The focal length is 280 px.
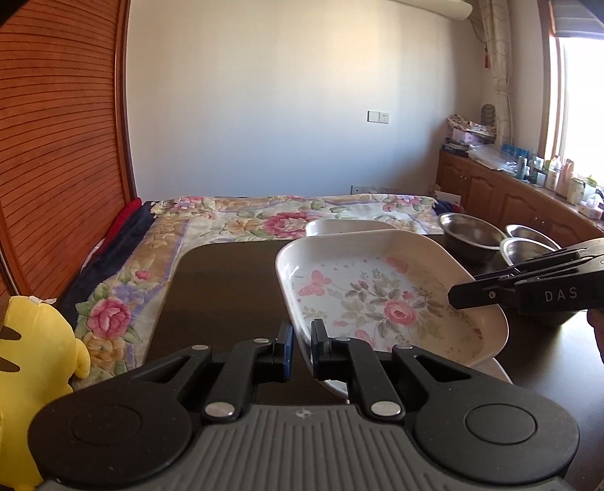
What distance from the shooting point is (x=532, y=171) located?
1256 mm

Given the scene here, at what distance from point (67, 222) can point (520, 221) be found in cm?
201.0

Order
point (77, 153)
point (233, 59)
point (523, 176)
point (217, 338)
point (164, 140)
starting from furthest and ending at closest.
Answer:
1. point (164, 140)
2. point (233, 59)
3. point (523, 176)
4. point (77, 153)
5. point (217, 338)

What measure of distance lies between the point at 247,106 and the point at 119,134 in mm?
1068

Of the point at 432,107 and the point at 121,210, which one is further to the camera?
the point at 432,107

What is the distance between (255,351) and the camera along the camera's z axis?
0.09 meters

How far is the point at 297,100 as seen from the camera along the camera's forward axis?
5.562 ft

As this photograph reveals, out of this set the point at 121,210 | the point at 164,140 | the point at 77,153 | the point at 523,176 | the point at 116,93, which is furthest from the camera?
the point at 164,140

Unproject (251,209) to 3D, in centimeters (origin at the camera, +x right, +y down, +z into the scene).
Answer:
(-24.1, -24.2, 122.8)

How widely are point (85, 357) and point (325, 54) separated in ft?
6.71

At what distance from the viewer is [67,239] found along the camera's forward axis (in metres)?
0.59

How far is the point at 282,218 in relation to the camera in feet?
3.77

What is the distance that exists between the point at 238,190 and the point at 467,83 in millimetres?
2059

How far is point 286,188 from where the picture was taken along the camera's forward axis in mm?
2016

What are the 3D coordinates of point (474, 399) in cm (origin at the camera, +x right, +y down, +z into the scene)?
(4.4, 3.6, 5.8)

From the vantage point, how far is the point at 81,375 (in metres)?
0.39

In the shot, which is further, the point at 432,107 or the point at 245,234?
the point at 432,107

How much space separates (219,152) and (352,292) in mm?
1904

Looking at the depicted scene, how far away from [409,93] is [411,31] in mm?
526

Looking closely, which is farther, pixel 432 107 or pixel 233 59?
pixel 432 107

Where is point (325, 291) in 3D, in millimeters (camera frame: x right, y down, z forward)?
(15, 20, 205)

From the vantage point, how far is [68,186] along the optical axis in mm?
576

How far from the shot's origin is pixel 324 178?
2.01m
